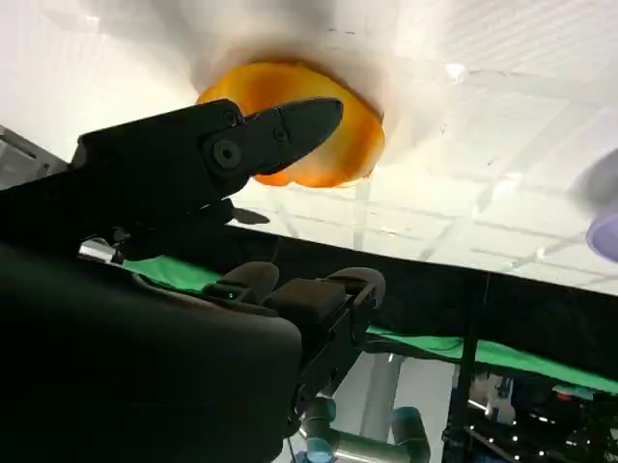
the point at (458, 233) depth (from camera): 35 centimeters
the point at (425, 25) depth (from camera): 14 centimeters
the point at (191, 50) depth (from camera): 18 centimeters
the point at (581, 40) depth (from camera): 13 centimeters
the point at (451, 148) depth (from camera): 21 centimeters
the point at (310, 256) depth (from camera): 77 centimeters
